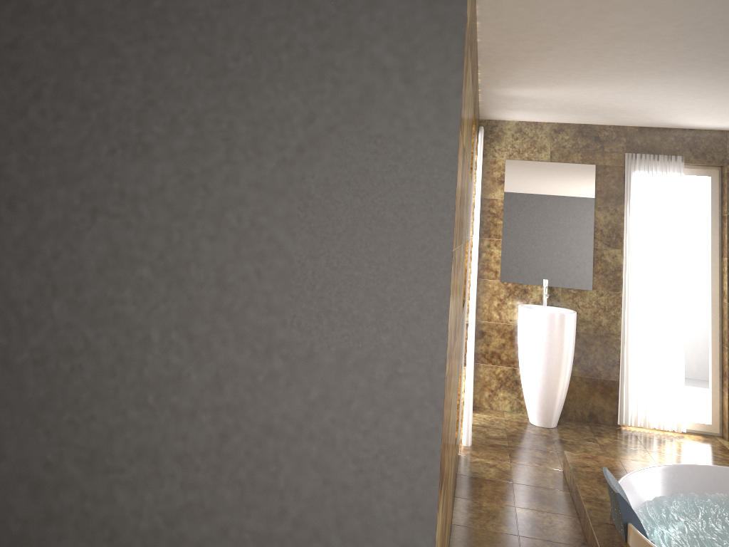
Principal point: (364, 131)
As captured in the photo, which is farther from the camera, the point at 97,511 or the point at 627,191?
the point at 627,191

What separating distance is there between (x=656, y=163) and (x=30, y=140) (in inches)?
190

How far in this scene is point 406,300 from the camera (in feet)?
5.84

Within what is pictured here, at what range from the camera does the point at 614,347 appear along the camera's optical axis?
513 centimetres

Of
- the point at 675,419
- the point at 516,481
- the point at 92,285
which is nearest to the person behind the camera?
the point at 92,285

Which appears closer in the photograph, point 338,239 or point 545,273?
point 338,239

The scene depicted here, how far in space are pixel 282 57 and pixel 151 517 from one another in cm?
144

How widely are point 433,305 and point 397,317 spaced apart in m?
0.11

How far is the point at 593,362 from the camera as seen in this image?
5.15 metres

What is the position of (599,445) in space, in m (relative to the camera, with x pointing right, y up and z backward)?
(1.73, -2.31, -4.53)

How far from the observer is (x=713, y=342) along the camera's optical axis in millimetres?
5091

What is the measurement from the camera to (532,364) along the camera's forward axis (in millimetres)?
4864

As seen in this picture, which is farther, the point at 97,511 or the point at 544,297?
the point at 544,297

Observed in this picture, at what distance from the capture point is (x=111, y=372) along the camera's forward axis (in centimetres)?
191

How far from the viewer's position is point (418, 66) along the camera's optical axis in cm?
188

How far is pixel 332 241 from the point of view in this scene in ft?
6.06

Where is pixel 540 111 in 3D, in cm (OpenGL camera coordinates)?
(145, 17, -507)

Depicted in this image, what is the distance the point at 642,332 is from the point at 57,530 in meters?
4.56

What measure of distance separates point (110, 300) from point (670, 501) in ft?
10.8

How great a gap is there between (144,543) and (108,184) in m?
1.08

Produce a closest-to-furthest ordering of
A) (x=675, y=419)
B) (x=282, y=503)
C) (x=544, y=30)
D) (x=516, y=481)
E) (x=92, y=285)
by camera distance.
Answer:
1. (x=282, y=503)
2. (x=92, y=285)
3. (x=544, y=30)
4. (x=516, y=481)
5. (x=675, y=419)

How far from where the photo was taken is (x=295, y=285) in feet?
6.06

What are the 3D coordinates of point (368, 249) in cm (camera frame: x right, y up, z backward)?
(1, -35, -182)
